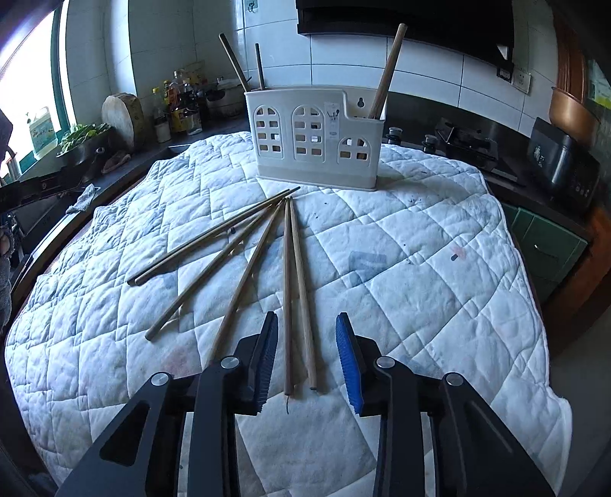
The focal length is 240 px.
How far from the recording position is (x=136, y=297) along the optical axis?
197 millimetres

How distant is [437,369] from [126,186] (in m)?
0.860

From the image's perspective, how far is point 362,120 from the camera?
0.817ft

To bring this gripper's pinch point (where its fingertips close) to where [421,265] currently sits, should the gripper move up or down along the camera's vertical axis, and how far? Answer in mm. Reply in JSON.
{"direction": "up", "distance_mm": 32}

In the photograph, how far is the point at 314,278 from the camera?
0.213 meters

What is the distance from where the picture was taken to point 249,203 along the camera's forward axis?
30.5 cm

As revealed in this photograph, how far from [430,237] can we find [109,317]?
0.369 metres

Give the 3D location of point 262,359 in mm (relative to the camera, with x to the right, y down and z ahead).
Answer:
(-16, 38, 83)

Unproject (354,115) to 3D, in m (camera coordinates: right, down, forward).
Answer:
(0.073, -0.211, 0.292)

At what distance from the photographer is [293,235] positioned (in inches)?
9.80

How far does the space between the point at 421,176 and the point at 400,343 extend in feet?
1.017

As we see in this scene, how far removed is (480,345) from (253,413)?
0.621 feet

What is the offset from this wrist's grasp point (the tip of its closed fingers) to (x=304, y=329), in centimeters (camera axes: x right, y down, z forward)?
(-0.1, 1.6, 4.6)

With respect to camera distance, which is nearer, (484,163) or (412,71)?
(484,163)

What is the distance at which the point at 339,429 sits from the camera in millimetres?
123

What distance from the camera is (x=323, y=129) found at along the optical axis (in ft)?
0.888

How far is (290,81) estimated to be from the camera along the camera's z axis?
0.862m

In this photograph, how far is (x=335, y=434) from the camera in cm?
12.0

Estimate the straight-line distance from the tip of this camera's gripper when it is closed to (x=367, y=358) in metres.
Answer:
0.052

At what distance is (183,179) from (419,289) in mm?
429

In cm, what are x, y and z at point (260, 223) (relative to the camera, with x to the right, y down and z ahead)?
(-5.2, -4.2, 27.0)

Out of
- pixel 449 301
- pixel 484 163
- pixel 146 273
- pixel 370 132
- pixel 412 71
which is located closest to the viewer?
pixel 449 301

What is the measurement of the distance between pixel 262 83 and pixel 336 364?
0.384 metres

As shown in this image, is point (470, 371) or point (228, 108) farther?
point (228, 108)

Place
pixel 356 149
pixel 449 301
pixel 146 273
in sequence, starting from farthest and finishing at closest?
pixel 356 149
pixel 146 273
pixel 449 301

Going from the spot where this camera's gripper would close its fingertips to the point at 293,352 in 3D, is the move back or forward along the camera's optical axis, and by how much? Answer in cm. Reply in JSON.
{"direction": "forward", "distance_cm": 3.4}

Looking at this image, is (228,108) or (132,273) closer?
(132,273)
